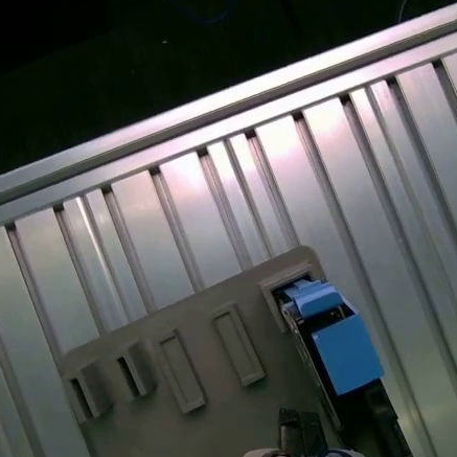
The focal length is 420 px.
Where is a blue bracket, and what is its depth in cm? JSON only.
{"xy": [344, 344], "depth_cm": 16.1}
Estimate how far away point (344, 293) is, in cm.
31.7
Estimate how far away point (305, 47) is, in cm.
112.6
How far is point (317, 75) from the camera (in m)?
0.320
